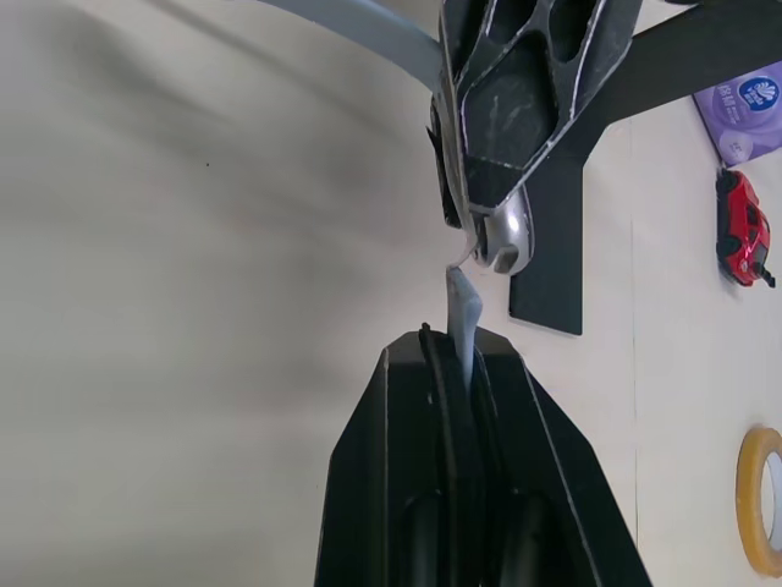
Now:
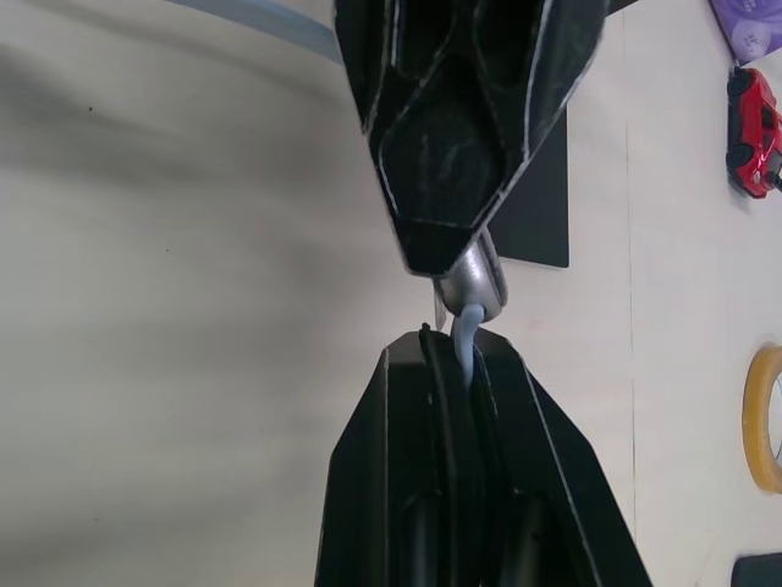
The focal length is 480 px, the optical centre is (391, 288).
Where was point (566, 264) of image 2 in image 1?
[579, 332]
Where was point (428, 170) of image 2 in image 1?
moved
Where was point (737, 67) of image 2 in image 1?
[724, 169]
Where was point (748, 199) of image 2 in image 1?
[736, 286]
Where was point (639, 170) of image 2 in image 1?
[642, 252]
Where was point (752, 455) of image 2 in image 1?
[745, 535]
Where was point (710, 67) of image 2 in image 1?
[701, 170]
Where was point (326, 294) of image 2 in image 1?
[378, 339]
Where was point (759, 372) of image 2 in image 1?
[750, 451]
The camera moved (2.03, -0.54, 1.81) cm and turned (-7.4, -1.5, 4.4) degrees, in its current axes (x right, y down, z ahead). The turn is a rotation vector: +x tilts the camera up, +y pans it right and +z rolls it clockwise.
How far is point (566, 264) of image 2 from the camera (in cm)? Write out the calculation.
Same point in image 1: (579, 332)
Lens distortion: small
Corrected for the turn = (579, 332) rotated by (7.4, 1.5, -4.4) degrees = (594, 255)
Shift in x = 594 − 566 = 28 px
Pixels from centre = 594 − 391 = 203 px
Depth = (focal length × move right − pixels from centre × move ahead) ÷ shift = (480 × 2.03 − 203 × 1.81) ÷ 28 = (974.4 − 367.43) ÷ 28 = 606.97 ÷ 28 = 21.7 cm
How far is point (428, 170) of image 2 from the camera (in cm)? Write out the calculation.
Same point in image 1: it moved, so can't triangulate
Estimated depth ≈ 6.1 cm
